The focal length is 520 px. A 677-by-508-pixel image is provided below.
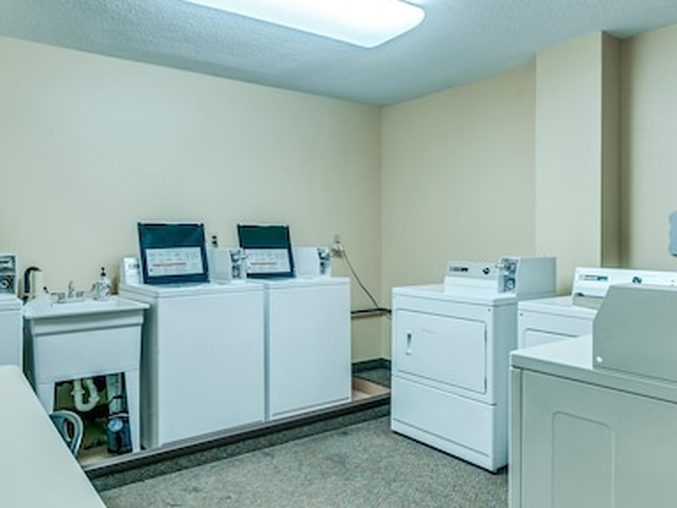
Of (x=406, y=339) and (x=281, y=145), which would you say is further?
(x=281, y=145)

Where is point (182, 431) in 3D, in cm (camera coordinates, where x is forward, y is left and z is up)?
(290, 90, -101)

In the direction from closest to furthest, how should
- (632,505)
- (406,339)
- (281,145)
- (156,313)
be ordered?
(632,505), (156,313), (406,339), (281,145)

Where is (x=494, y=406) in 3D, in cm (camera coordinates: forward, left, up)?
(296, -81, -82)

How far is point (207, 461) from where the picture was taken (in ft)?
9.48

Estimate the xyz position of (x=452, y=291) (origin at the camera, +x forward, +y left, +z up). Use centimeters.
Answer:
(342, -69, -24)

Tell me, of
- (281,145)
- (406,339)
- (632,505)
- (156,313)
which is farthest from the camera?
(281,145)

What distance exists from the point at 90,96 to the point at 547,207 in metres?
3.01

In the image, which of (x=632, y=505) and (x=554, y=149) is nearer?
(x=632, y=505)

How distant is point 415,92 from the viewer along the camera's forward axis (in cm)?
442

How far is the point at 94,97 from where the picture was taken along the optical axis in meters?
3.20

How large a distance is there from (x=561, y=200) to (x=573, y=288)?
0.60 m

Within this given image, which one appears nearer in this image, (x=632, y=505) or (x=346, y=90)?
(x=632, y=505)

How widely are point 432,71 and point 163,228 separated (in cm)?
221

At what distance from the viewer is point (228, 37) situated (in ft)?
9.99

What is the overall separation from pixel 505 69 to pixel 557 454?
3233 mm

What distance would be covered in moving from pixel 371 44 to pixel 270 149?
1370 millimetres

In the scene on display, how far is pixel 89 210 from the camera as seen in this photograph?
3182mm

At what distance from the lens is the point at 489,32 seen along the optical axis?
10.5 ft

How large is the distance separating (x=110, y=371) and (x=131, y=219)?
42.3 inches

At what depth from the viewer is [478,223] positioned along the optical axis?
418cm

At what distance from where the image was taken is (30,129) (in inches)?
116

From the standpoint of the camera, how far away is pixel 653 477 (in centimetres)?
117
